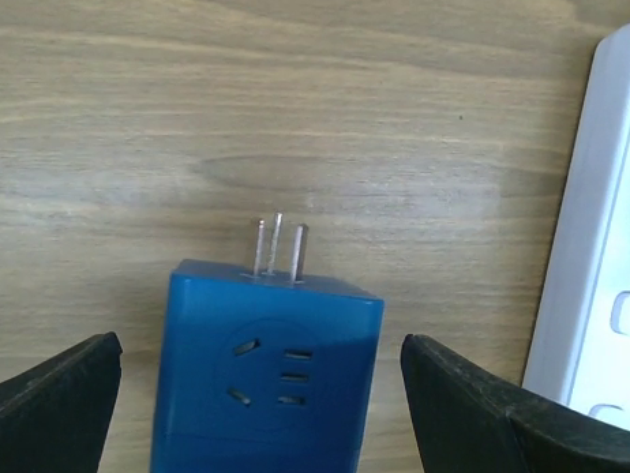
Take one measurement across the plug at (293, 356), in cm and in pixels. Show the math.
Actual size ~ 5.6 cm
Edges: (162, 343), (372, 365)
Size in the image = sqrt((372 - 162)**2 + (365 - 343)**2) = 211 px
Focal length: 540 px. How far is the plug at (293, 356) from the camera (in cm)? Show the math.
Distance = focal length * actual size / size in the image = 540 * 5.6 / 211 = 14.3 cm
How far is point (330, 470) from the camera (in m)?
0.143
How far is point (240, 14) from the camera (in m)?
0.187
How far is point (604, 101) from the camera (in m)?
0.191
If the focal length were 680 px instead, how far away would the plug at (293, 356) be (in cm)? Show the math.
Distance = focal length * actual size / size in the image = 680 * 5.6 / 211 = 18.0 cm
